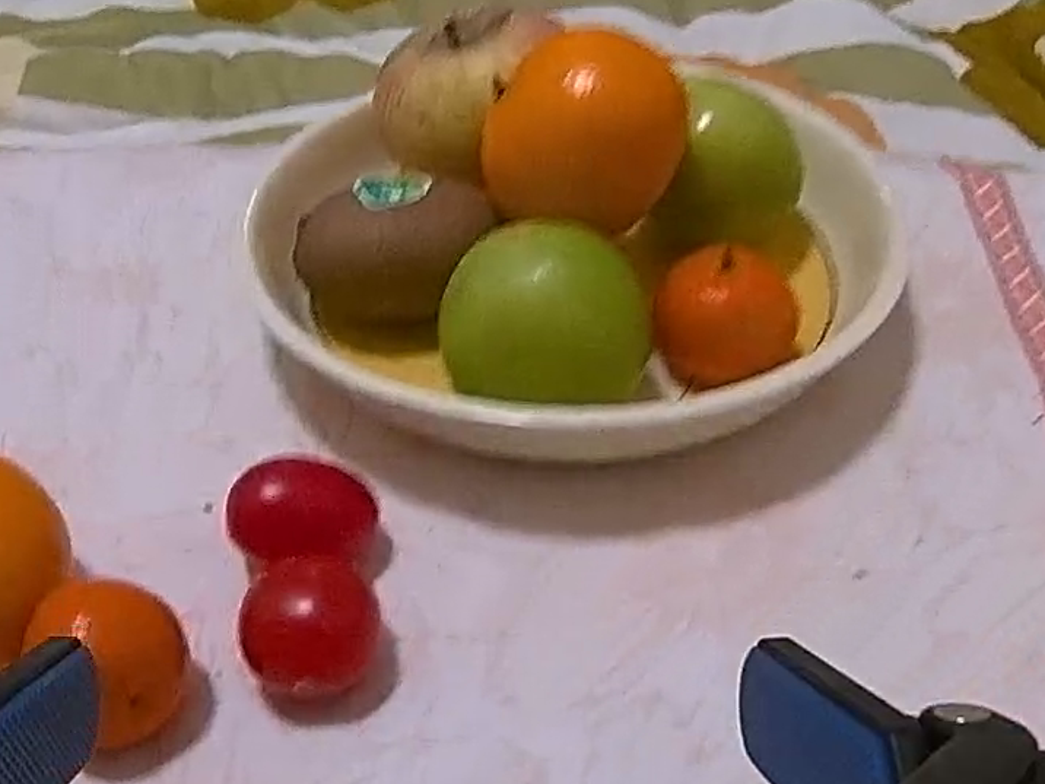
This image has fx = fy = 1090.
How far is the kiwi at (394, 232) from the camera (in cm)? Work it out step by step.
True span ~ 4.3 cm
Opposite edges: (394, 174), (394, 324)
Apparent span = 324 - 174 = 150 px
Depth = focal length * true span / apparent span = 1090 * 4.3 / 150 = 31.2 cm
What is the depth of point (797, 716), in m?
0.115
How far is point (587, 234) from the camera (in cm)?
26.6
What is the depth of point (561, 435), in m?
0.247
